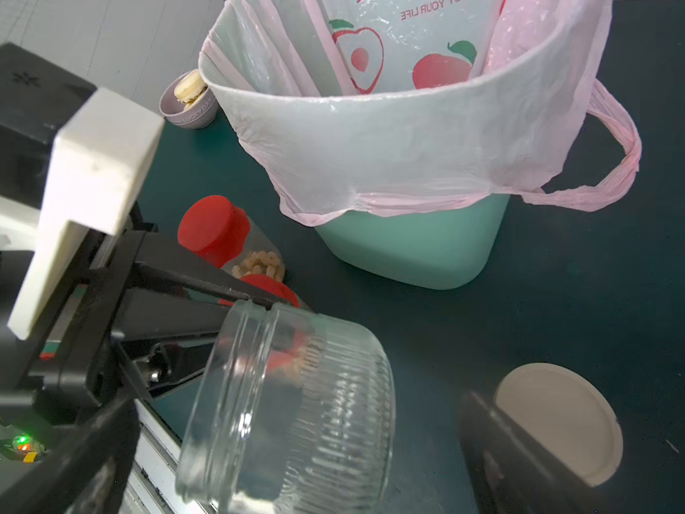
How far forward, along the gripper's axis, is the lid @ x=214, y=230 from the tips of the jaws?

about 22.8 cm

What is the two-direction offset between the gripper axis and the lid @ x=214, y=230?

8.3 cm left and 6.0 cm down

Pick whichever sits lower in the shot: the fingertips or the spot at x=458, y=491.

the spot at x=458, y=491

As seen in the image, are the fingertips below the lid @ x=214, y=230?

yes

